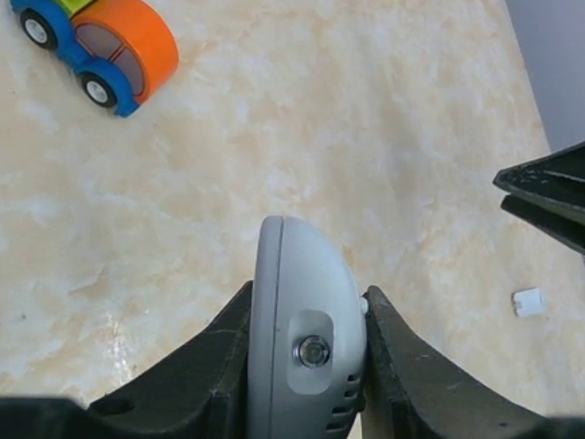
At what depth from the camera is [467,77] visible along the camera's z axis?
0.68 metres

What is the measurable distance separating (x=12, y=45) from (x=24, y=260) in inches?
5.18

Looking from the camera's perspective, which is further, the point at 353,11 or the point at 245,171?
the point at 353,11

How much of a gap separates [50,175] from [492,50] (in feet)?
1.91

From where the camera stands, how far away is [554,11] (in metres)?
0.80

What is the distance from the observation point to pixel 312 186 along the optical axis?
1.585ft

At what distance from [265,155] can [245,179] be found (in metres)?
0.03

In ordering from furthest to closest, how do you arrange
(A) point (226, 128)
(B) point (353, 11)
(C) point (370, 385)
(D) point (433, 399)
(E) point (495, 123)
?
(E) point (495, 123) → (B) point (353, 11) → (A) point (226, 128) → (C) point (370, 385) → (D) point (433, 399)

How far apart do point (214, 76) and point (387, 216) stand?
202 mm

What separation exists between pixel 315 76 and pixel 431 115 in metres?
0.16

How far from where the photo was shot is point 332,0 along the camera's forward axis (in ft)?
1.81

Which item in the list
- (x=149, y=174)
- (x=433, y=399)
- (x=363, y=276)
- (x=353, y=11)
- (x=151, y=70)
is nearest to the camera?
(x=433, y=399)

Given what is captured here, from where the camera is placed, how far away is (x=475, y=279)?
599 millimetres

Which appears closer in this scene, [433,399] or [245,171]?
[433,399]

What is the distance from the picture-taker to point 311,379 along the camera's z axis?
3.65 inches

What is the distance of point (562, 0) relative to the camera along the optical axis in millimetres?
793

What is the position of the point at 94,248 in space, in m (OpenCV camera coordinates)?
(-0.121, 0.018, 0.359)

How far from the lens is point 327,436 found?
0.307 feet

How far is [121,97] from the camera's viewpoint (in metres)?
0.36

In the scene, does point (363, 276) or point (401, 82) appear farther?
point (401, 82)

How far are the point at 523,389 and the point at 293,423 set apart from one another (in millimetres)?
594

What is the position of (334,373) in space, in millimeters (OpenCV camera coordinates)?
(7, 25, 94)

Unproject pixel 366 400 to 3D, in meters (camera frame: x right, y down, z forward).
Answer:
(0.015, 0.035, 0.113)
